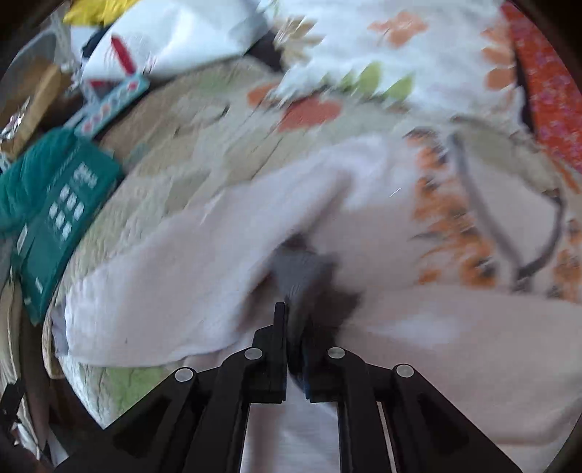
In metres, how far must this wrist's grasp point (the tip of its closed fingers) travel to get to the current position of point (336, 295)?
0.039

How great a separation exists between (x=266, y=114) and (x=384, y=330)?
31.8cm

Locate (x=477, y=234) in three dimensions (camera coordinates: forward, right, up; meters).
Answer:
(0.140, 0.162, 0.014)

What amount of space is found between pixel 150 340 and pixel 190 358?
47 millimetres

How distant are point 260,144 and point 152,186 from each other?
16.3cm

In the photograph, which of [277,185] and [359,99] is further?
[359,99]

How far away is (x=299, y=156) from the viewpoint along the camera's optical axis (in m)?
0.236

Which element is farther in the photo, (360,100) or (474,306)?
(360,100)

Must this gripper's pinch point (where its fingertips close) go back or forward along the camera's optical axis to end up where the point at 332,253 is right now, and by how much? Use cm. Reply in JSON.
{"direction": "forward", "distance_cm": 3.9}

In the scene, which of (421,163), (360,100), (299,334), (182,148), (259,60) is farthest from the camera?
(259,60)

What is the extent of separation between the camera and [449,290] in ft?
0.431

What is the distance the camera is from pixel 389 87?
22.7 centimetres

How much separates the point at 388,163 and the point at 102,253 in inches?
14.55

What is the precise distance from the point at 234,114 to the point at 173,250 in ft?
0.844

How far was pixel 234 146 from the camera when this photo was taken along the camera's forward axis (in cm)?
26.8

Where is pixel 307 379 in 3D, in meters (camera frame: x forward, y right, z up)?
(0.072, 0.007, -0.047)

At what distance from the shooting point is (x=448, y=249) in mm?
145

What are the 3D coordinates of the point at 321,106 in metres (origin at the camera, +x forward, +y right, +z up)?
(0.273, 0.050, 0.208)

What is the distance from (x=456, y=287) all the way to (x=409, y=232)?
2.33 inches

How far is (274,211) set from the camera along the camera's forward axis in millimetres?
205

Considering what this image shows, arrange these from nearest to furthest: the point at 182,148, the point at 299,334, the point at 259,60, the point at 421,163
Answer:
the point at 299,334, the point at 421,163, the point at 182,148, the point at 259,60

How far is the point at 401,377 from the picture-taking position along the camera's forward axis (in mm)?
61

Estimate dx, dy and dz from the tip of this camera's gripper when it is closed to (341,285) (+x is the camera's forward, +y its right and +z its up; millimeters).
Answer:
(24, 37, 12)

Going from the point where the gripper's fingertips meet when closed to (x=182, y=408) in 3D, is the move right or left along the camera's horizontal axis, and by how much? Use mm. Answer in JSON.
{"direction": "left", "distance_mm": 33}

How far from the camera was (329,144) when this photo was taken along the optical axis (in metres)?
0.235

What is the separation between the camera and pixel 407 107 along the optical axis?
0.232 metres

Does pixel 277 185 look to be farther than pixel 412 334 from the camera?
Yes
